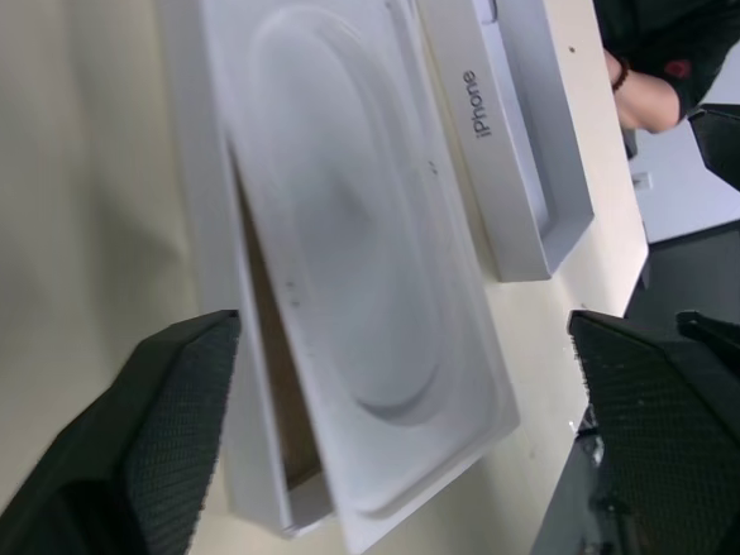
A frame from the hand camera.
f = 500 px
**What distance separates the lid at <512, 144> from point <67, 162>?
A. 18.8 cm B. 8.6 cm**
A. 18.8 cm

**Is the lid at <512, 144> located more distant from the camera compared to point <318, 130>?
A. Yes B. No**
A. Yes

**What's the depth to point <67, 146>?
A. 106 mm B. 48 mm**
A. 106 mm

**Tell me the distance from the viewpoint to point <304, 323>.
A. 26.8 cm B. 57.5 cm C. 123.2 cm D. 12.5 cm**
D. 12.5 cm

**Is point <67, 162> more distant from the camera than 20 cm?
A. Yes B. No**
B. No

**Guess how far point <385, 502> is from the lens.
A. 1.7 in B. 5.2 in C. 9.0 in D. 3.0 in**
B. 5.2 in

